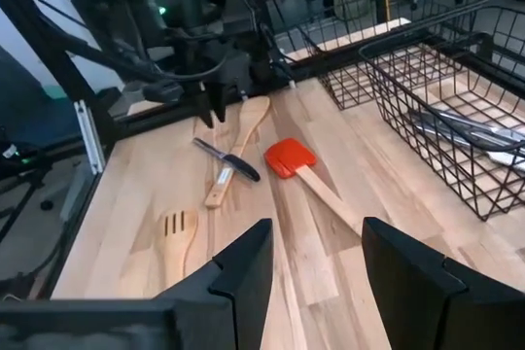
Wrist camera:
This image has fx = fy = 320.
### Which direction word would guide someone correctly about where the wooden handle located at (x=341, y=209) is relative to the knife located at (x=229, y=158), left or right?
right

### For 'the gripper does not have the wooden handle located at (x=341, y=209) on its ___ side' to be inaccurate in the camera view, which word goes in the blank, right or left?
right

